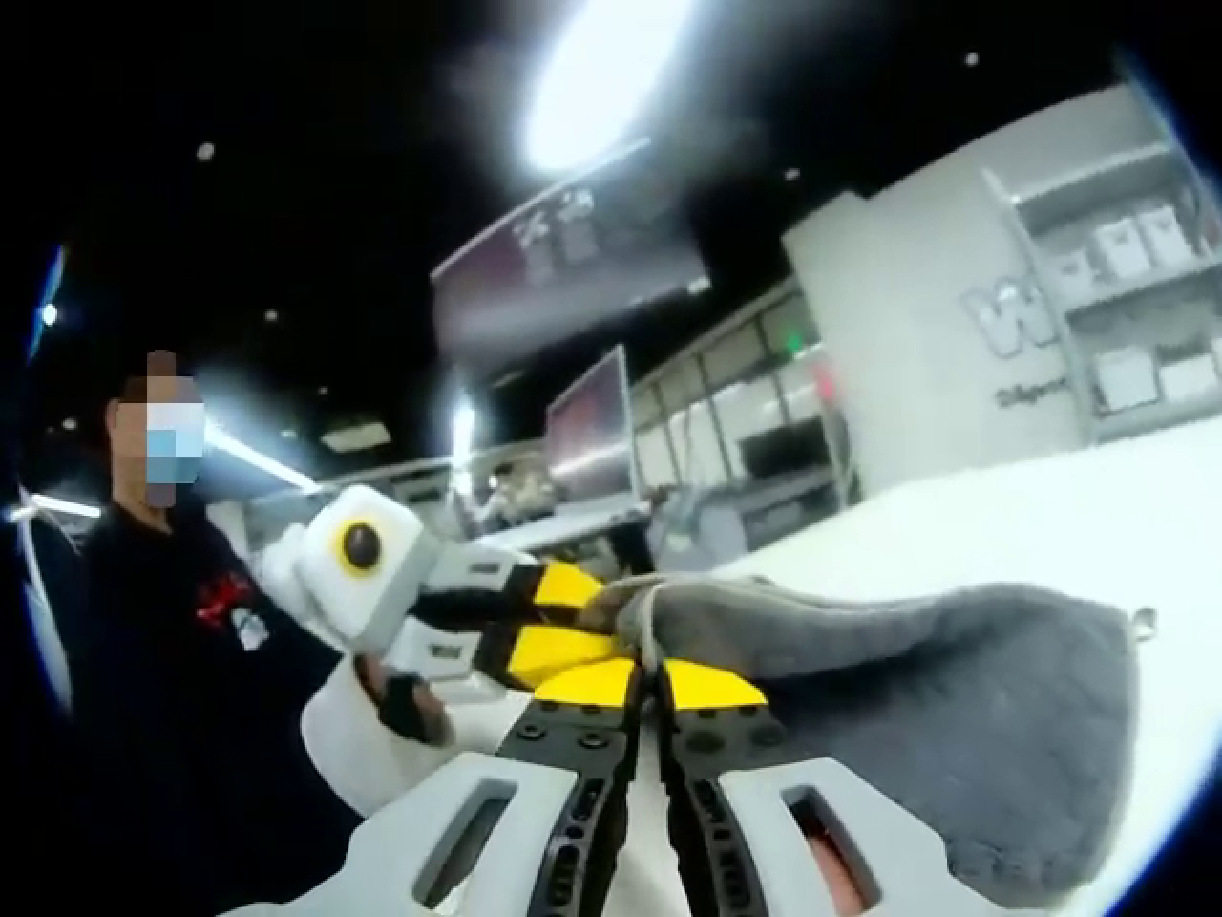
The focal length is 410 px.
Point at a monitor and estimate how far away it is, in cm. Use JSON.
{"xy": [587, 440], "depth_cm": 70.5}
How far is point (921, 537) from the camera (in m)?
0.458
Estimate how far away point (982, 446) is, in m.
1.877
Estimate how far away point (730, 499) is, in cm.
223.9
